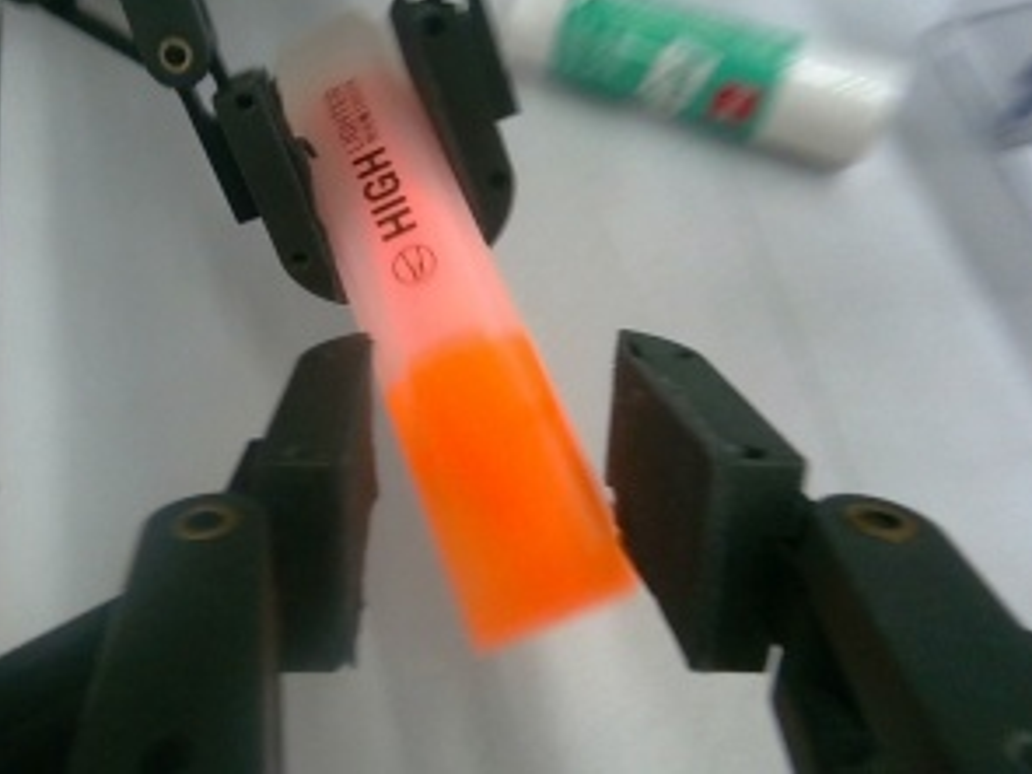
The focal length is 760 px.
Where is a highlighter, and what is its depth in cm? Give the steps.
Position in the image: (516, 509)
Opposite edges: (374, 350), (508, 299)
Apparent span = √((508 − 374)² + (350 − 299)²) = 143 px
Actual span ≈ 2.2 cm
Depth = focal length × actual span ÷ apparent span = 760 × 2.2 ÷ 143 = 11.7 cm
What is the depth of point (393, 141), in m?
0.13
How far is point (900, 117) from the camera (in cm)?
20.1
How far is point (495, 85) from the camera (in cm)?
12.6
